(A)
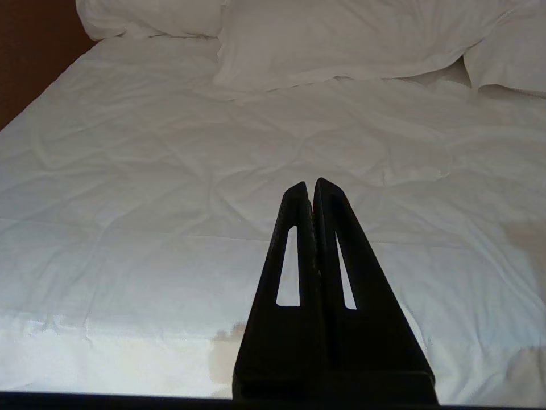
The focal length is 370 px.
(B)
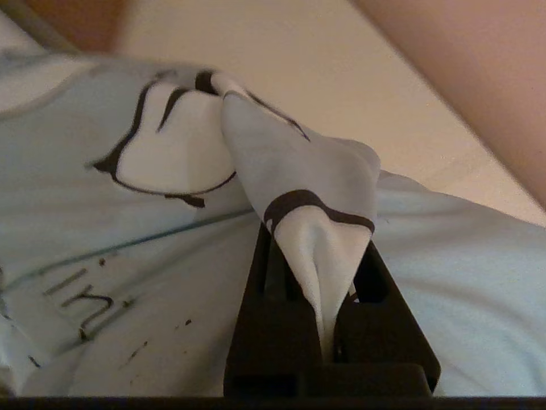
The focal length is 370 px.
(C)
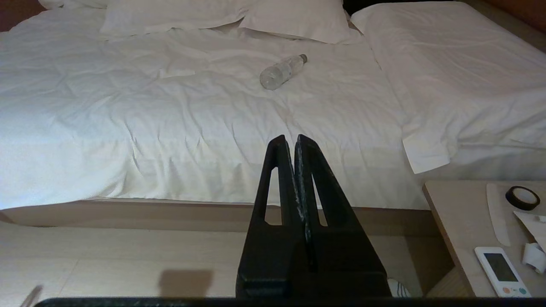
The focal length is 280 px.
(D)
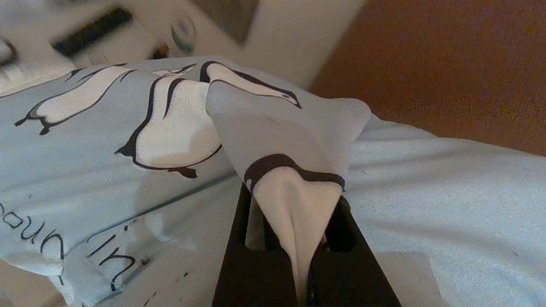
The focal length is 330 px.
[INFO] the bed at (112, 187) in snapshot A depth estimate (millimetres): 662
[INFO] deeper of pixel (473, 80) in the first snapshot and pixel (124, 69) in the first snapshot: pixel (124, 69) in the first snapshot
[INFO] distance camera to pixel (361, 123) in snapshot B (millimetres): 597
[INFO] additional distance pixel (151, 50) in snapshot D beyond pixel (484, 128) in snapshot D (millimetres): 324
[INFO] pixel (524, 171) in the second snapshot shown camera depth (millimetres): 600
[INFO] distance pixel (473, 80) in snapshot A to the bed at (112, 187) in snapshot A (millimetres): 806
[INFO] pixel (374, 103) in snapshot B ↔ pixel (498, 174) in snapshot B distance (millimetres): 215
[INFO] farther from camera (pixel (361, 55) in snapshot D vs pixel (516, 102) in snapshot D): pixel (361, 55) in snapshot D
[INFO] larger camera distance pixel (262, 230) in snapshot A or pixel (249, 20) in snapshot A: pixel (249, 20) in snapshot A
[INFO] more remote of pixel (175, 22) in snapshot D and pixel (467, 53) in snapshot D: pixel (175, 22) in snapshot D
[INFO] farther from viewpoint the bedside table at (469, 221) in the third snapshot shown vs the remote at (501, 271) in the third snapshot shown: bedside table
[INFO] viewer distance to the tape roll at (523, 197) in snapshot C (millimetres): 616
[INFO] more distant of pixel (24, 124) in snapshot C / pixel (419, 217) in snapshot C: pixel (419, 217) in snapshot C
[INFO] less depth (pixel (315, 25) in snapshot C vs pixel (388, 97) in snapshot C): pixel (388, 97) in snapshot C
